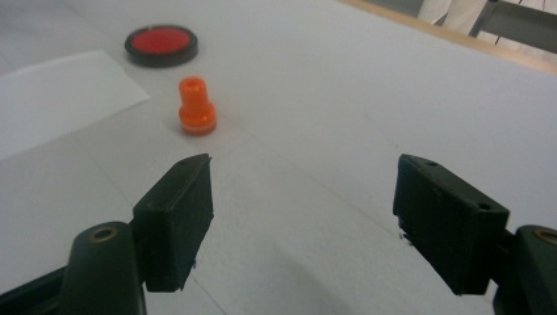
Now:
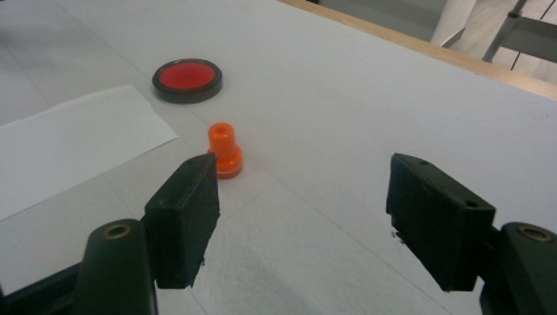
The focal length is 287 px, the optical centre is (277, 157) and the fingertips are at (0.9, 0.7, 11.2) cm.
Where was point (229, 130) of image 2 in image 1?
[200, 84]
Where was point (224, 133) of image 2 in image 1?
[196, 86]
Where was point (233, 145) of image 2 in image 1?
[205, 100]
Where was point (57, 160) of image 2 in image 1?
[21, 121]
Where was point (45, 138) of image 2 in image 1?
[8, 100]
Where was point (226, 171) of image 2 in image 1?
[199, 126]
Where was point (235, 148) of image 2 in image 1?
[208, 105]
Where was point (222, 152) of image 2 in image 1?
[194, 107]
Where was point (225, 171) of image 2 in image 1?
[198, 126]
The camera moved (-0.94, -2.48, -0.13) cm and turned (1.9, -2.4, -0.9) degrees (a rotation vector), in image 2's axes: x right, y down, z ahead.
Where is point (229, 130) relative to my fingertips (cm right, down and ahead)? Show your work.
Same point in image 1: (200, 84)
Lens distortion: small
With the camera's turn undone = (200, 84) rotated by (-1.9, 2.4, 0.9) degrees = (214, 94)
Parallax in y = 94 - 130 = -36 px
Pixels from centre = 94 - 157 = -63 px
Depth = (focal length * move down - pixels from centre * move ahead) / parallax = (287 * (-2.48) - (-63) * (-0.13)) / (-36) = (-711.76 - 8.19) / (-36) = -719.95 / (-36) = 20.0 cm
Right of the camera = (x - centre x) * depth / focal length = (229 - 277) * 20.0 / 287 = -3.3 cm
Down from the camera = (y - centre y) * depth / focal length = (130 - 157) * 20.0 / 287 = -1.9 cm
From the fingertips = (right, down, depth) - fingertips = (-3.3, -1.9, 20.0) - (0.9, 0.7, 11.2) = (-4.2, -2.6, 8.8) cm
Between the fingers? no
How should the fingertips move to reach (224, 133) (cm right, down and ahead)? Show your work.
Same point in image 1: (196, 86)
Lens distortion: small
With the camera's turn undone = (196, 86) rotated by (-1.9, 2.4, 0.9) degrees = (210, 96)
Parallax in y = 96 - 133 = -37 px
Pixels from centre = 96 - 157 = -61 px
Depth = (focal length * move down - pixels from centre * move ahead) / parallax = (287 * (-2.48) - (-61) * (-0.13)) / (-37) = (-711.76 - 7.93) / (-37) = -719.69 / (-37) = 19.5 cm
Right of the camera = (x - centre x) * depth / focal length = (224 - 277) * 19.5 / 287 = -3.6 cm
Down from the camera = (y - centre y) * depth / focal length = (133 - 157) * 19.5 / 287 = -1.6 cm
From the fingertips = (right, down, depth) - fingertips = (-3.6, -1.6, 19.5) - (0.9, 0.7, 11.2) = (-4.5, -2.3, 8.3) cm
Between the fingers? no
